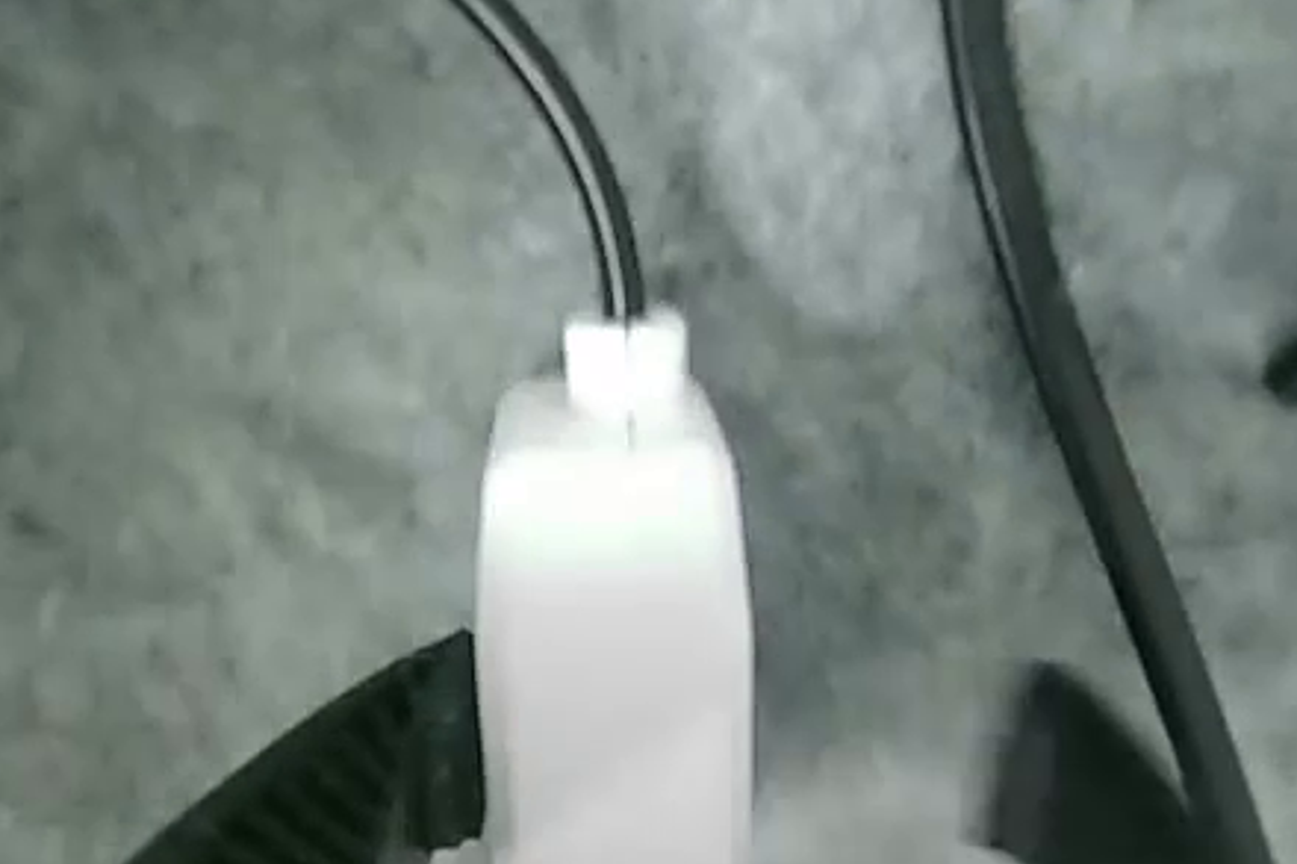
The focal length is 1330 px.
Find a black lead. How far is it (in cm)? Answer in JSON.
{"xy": [505, 42], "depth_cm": 10.1}
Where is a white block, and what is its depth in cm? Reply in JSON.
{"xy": [617, 706], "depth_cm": 10.2}
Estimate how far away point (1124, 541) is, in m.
0.115
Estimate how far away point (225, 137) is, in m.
0.110
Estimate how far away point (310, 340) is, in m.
0.117
